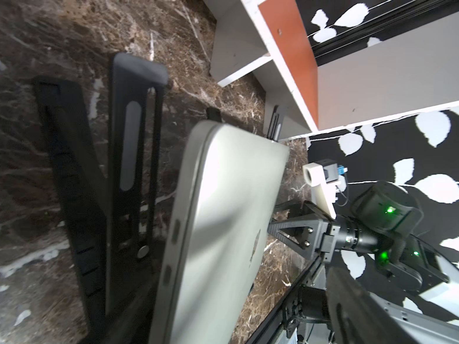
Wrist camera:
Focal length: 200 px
The black stand at (130, 101) lies to the gripper's left.
The black stand at (130, 101) lies at roughly 9.8 cm from the camera.
In my own camera frame, to point at the black stand at (130, 101) I have to go up.
